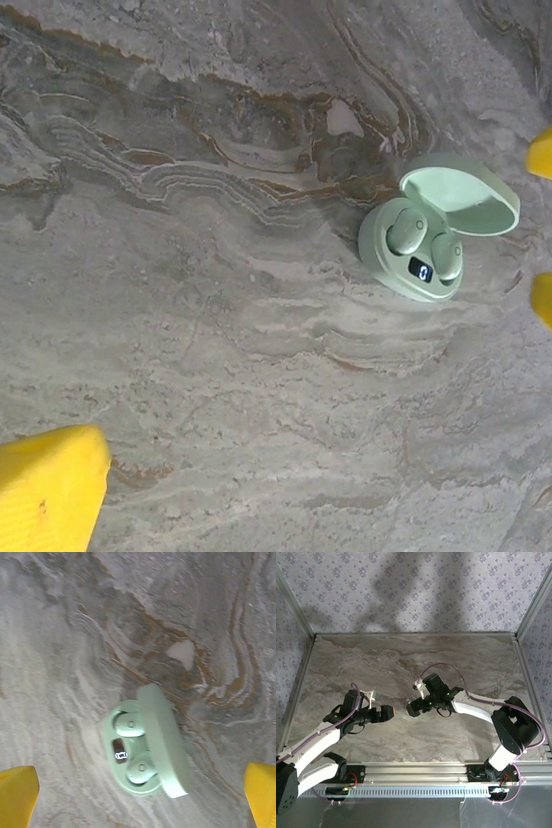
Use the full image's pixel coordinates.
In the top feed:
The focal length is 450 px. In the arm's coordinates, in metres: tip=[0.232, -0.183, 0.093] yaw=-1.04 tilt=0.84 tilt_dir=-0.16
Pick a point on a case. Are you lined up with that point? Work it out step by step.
Case: pixel (405, 265)
Spot straight below the gripper: (195, 407)
Gap right in the picture ≈ 0.086 m
Gap up in the picture ≈ 0.057 m
Picture right, in the arm's axes = (cos(yaw), sin(yaw)) = (cos(-1.04), sin(-1.04)) = (0.506, -0.862)
Picture up, in the arm's axes = (-sin(yaw), cos(yaw)) = (0.862, 0.506)
Move = gap right × picture right + gap up × picture up = 0.086 × (0.506, -0.862) + 0.057 × (0.862, 0.506) = (0.093, -0.045) m
Goal = tip + move = (0.232, -0.183) + (0.093, -0.045) = (0.325, -0.228) m
Distance to move = √(0.093² + (-0.045)²) = 0.103 m
Lined up (within 0.02 m)? 0.103 ≥ 0.02, so no
